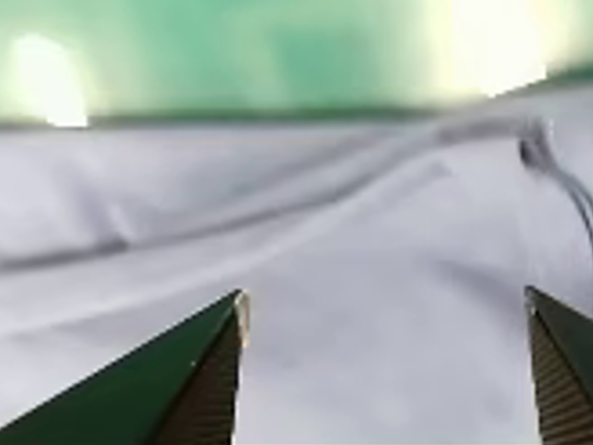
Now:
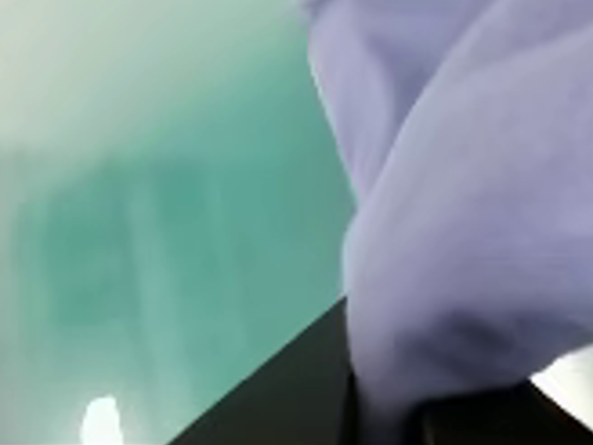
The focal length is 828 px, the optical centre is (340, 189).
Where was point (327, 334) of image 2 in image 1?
on the gripper
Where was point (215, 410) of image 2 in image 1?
on the gripper
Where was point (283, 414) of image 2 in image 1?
on the gripper
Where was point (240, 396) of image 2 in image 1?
on the gripper
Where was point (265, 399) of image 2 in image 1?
on the gripper
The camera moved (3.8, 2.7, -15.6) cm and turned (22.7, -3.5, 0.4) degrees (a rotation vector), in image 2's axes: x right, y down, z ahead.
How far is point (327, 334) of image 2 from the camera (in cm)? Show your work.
In image 1: it moves with the camera, so can't triangulate
Depth by eye ≈ 14.2 cm
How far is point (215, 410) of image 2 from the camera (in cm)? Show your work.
In image 1: it moves with the camera, so can't triangulate
Depth by eye ≈ 11.3 cm
